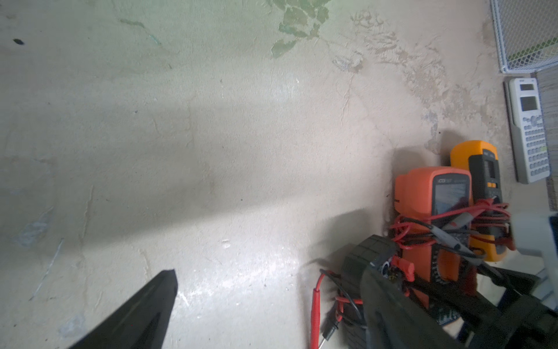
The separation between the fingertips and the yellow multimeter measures 298 millimetres.
